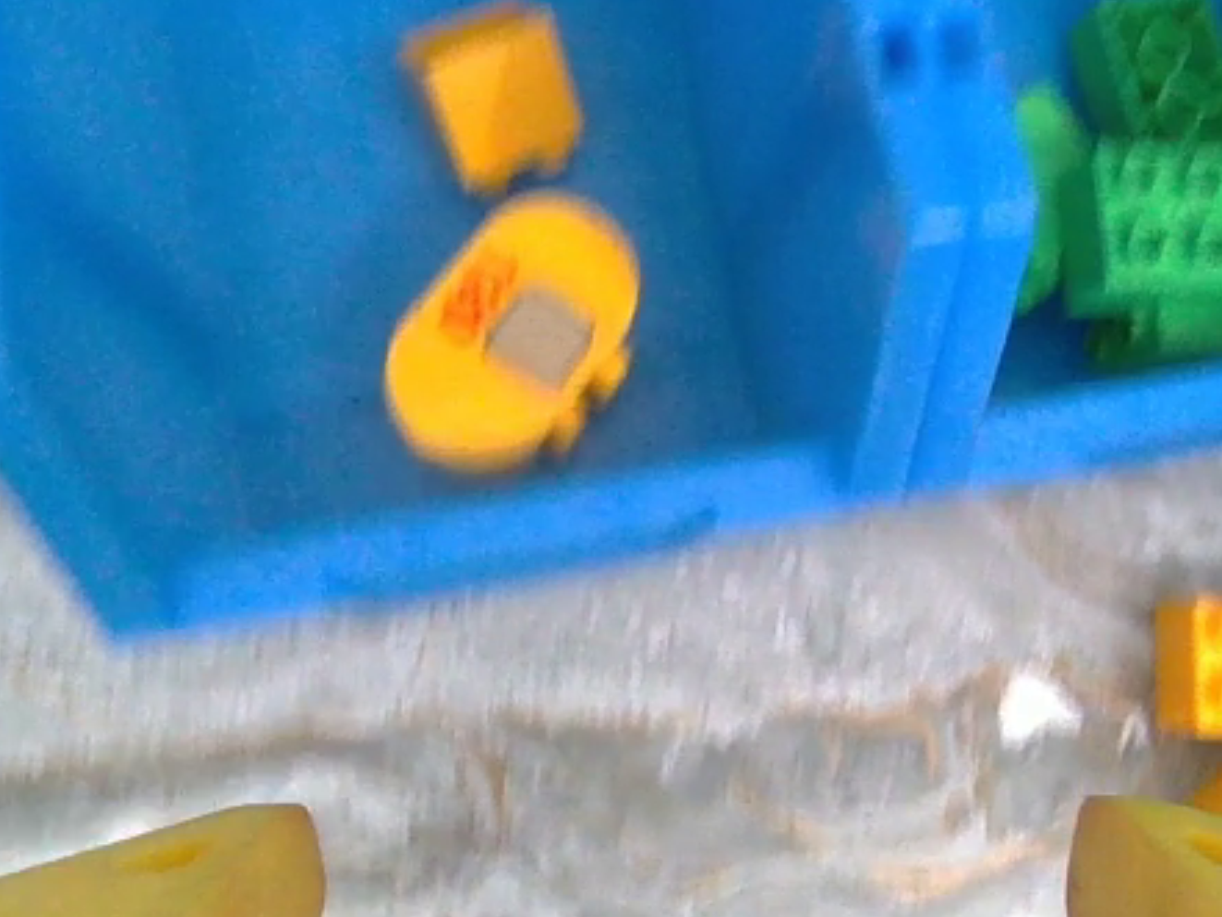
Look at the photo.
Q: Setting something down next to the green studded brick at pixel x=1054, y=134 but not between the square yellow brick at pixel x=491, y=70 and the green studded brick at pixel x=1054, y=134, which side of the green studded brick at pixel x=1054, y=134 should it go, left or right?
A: right
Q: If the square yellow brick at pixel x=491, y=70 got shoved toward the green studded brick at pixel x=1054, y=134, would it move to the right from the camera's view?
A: yes
